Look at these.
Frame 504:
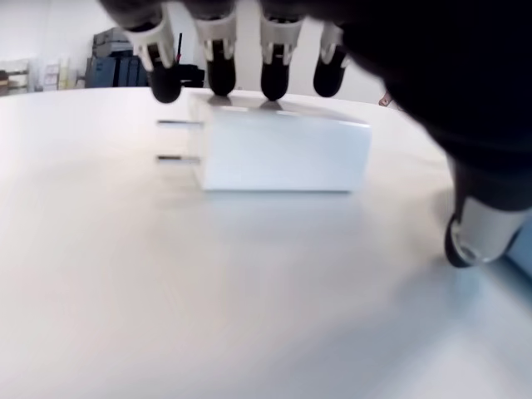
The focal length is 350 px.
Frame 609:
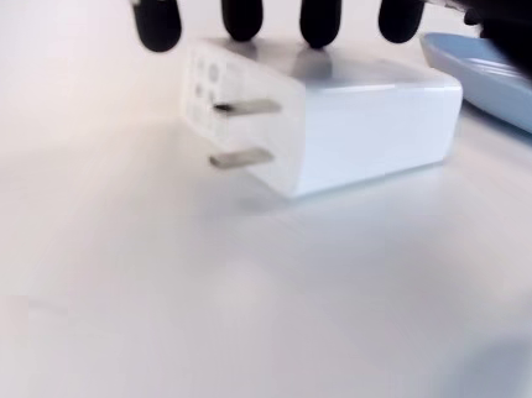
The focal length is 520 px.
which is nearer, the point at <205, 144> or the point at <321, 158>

The point at <321, 158>

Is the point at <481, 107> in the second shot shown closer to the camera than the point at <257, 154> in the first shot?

No

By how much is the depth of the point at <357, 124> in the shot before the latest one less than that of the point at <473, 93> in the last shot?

0.077 m

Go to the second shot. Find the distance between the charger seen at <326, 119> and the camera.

0.126 m

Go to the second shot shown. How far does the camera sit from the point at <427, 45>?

0.243 m

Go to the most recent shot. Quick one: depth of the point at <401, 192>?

0.147 m

